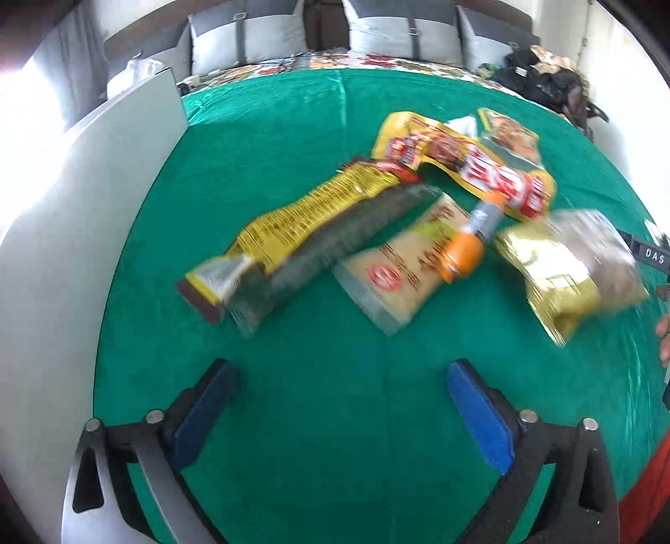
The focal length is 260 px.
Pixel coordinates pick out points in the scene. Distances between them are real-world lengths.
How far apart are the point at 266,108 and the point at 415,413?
1.149 ft

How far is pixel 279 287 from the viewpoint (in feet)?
0.389

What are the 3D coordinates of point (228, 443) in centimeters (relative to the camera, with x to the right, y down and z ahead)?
(-5.0, 7.2, 9.4)

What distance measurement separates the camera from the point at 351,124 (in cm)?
22.6

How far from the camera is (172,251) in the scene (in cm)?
14.9

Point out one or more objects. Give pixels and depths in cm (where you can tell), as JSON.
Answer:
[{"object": "gold packet", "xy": [573, 267]}, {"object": "long yellow packet", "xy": [305, 213], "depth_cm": 12.5}, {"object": "white board", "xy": [83, 201]}, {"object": "pale packet", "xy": [410, 267], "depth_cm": 12.2}, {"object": "green cloth", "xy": [293, 147], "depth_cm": 20.4}, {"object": "red-and-yellow packet", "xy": [473, 167], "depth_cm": 15.5}]

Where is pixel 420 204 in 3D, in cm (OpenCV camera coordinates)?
(5.3, -5.3, 15.4)

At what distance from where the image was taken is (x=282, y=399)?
0.106 meters

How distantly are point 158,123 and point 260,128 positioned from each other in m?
0.122

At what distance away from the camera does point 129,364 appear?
0.360ft

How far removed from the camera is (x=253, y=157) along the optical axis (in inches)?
7.83

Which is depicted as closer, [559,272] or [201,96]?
[559,272]

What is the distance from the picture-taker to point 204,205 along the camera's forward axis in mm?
170

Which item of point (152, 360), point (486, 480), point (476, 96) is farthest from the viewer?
point (476, 96)

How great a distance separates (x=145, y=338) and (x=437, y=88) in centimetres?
51.5

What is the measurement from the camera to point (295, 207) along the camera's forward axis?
0.127 metres

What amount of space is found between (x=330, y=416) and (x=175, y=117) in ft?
1.168

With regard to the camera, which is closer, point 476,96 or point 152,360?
point 152,360
